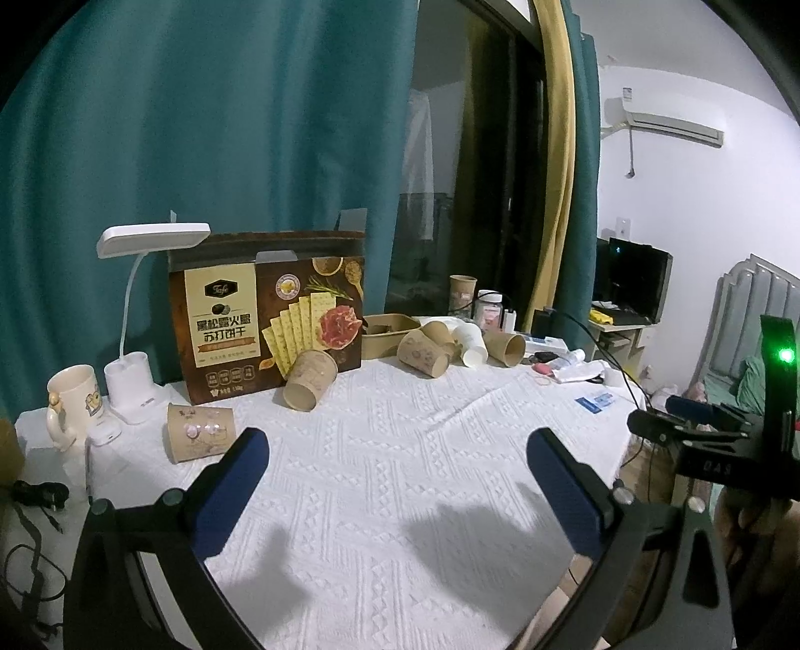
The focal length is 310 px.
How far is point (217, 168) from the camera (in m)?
0.41
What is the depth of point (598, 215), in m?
1.75
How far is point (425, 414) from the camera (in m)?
0.47
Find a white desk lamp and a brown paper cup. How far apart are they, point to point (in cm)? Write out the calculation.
White desk lamp: at (134, 396), depth ≈ 35.6 cm
Brown paper cup: at (315, 371), depth ≈ 46.0 cm
Difference across the image ≈ 30.1 cm
Depth difference = 46.0 − 35.6 = 10.4 cm
Total distance = √(difference across the image² + depth difference²) = √(30.1² + 10.4²) = 31.8 cm
